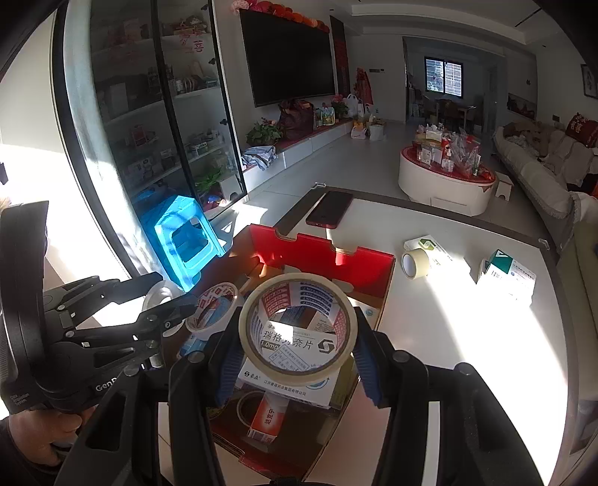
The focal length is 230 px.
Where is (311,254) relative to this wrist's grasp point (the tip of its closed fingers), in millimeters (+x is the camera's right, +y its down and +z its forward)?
(20, -33, 223)

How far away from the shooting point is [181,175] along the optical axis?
1273 mm

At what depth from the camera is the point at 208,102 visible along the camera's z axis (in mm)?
1257

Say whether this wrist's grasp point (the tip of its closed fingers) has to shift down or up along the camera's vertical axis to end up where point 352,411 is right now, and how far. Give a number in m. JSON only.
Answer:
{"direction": "down", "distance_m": 0.153}

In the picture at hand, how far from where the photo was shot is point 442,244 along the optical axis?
417 millimetres

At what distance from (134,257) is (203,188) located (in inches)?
31.26

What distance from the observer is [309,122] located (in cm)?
218.8

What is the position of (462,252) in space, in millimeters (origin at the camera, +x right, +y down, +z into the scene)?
(342, -1, 392)

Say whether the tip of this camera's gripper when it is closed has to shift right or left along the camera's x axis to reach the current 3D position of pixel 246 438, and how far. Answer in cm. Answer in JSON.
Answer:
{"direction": "left", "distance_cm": 6.1}

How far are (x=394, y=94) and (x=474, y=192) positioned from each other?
13.437 ft

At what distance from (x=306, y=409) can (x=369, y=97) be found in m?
4.29

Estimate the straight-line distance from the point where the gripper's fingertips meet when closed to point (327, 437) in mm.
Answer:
191

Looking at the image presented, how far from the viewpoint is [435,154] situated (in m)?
1.18

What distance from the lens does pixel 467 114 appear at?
3.68m

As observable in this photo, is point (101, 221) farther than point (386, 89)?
No

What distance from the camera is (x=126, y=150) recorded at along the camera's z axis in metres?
0.92

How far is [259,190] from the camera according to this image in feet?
6.17

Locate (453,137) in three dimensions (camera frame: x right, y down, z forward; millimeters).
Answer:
(1100, -818, 1202)

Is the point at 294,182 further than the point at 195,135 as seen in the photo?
Yes

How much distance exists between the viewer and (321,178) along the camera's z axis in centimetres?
199.6

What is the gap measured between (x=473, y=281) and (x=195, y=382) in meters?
0.45

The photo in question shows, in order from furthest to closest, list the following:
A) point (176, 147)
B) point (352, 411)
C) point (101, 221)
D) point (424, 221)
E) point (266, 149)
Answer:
point (266, 149) → point (176, 147) → point (101, 221) → point (424, 221) → point (352, 411)

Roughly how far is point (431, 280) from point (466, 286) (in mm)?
73

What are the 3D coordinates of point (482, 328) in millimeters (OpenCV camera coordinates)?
(292, 120, 263)

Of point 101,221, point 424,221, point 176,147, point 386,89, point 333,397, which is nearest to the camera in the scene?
point 333,397

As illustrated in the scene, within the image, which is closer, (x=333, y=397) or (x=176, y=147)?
(x=333, y=397)

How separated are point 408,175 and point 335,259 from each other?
4.496 ft
